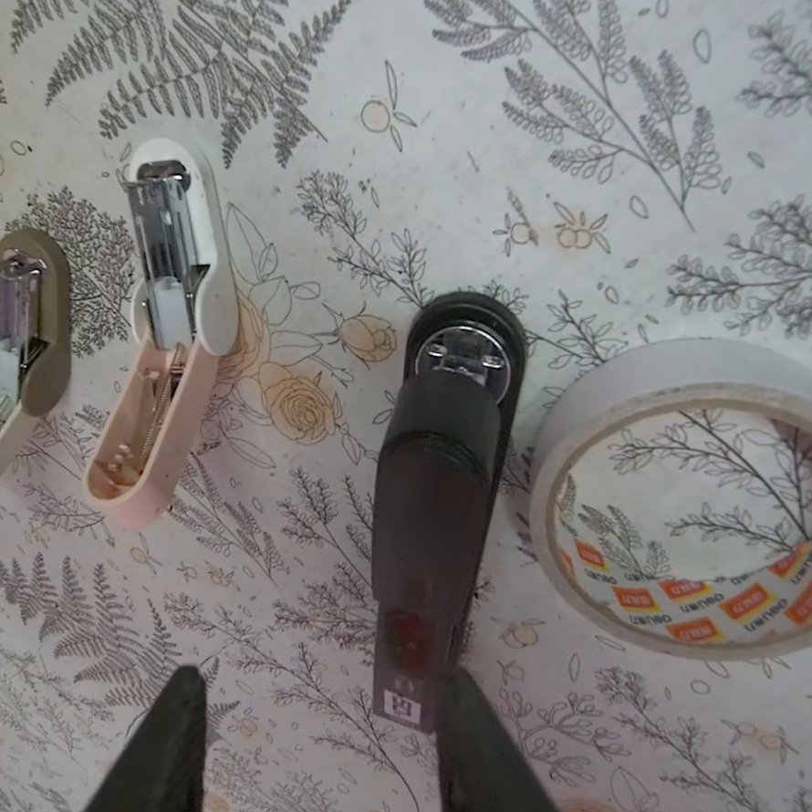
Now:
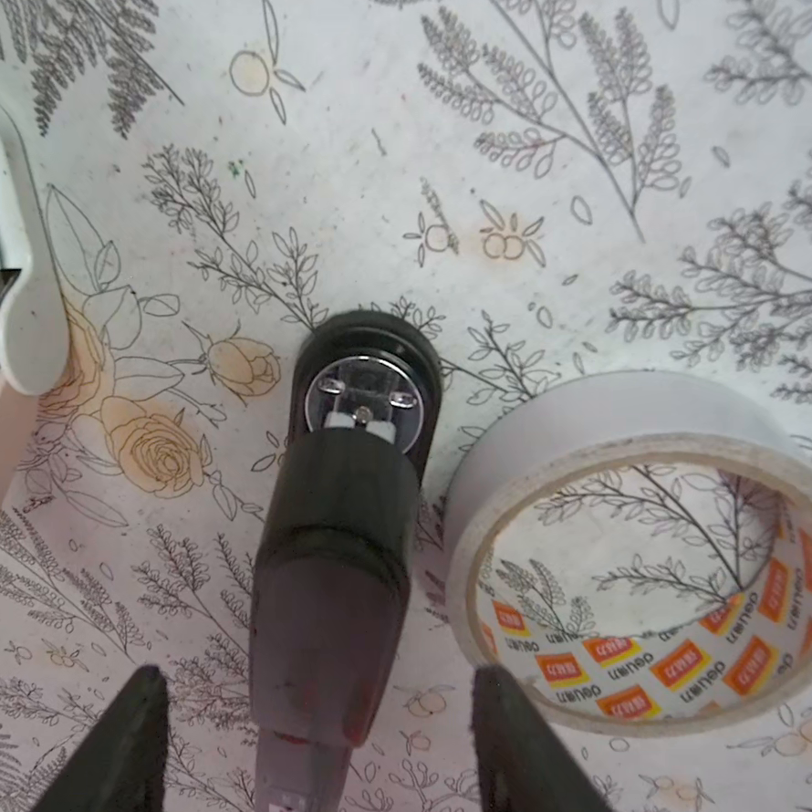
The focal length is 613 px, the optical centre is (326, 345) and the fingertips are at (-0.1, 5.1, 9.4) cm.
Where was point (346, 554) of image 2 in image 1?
[442, 450]
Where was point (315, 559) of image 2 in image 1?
[420, 454]
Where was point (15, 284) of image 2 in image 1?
[206, 275]
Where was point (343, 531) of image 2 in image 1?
[441, 436]
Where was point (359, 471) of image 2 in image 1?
[454, 396]
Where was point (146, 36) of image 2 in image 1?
[302, 95]
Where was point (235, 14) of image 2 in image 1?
[366, 75]
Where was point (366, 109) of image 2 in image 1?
[463, 138]
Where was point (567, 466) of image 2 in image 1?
[627, 410]
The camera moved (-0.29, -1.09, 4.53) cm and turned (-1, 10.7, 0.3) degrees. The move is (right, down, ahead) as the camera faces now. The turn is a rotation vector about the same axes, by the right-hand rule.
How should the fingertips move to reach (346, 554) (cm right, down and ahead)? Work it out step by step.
In image 1: (442, 450)
Lens distortion: small
With the camera's turn undone = (442, 450) rotated by (1, -10.7, -0.3) degrees = (327, 437)
Disparity in y = 437 - 554 = -117 px
Pixels from centre = 437 - 345 = 92 px
Depth = (focal length * move down - pixels from centre * move ahead) / disparity = (613 * (-1.09) - 92 * 4.53) / (-117) = (-668.17 - 416.76) / (-117) = -1084.93 / (-117) = 9.3 cm
Right of the camera ≈ 0.3 cm
Down from the camera ≈ 2.9 cm
Offset = (right, down, depth) - fingertips = (0.3, 2.9, 9.3) - (-0.1, 5.1, 9.4) = (0.4, -2.2, -0.1) cm
Between the fingers? no
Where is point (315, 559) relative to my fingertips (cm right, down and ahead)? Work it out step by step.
In image 1: (420, 454)
Lens distortion: small
With the camera's turn undone = (420, 454) rotated by (1, -10.7, -0.3) degrees = (305, 442)
Disparity in y = 442 - 559 = -117 px
Pixels from centre = 442 - 345 = 97 px
Depth = (focal length * move down - pixels from centre * move ahead) / disparity = (613 * (-1.09) - 97 * 4.53) / (-117) = (-668.17 - 439.41) / (-117) = -1107.58 / (-117) = 9.5 cm
Right of the camera ≈ -0.2 cm
Down from the camera ≈ 3.1 cm
Offset = (right, down, depth) - fingertips = (-0.2, 3.1, 9.5) - (-0.1, 5.1, 9.4) = (-0.1, -2.0, 0.1) cm
Between the fingers? maybe
